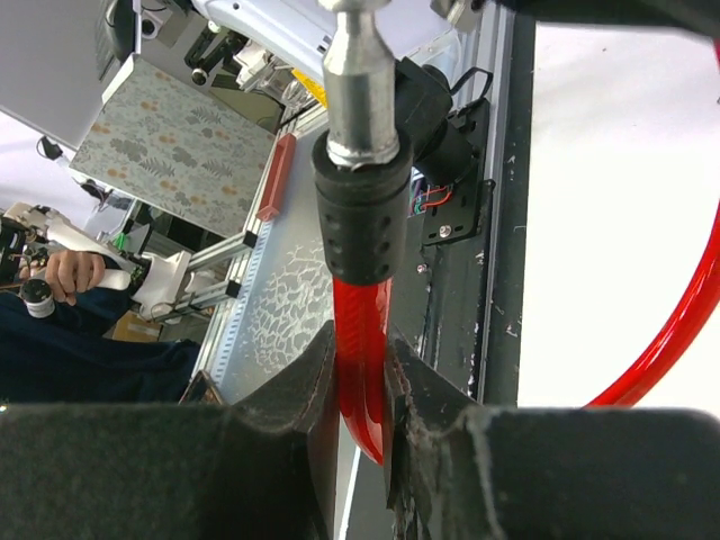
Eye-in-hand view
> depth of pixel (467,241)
18.7 in
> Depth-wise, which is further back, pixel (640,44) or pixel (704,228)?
Pixel (640,44)
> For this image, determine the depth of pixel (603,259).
14.3 in
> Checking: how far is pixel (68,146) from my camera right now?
78.9 in
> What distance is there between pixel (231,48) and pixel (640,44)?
49.0 in
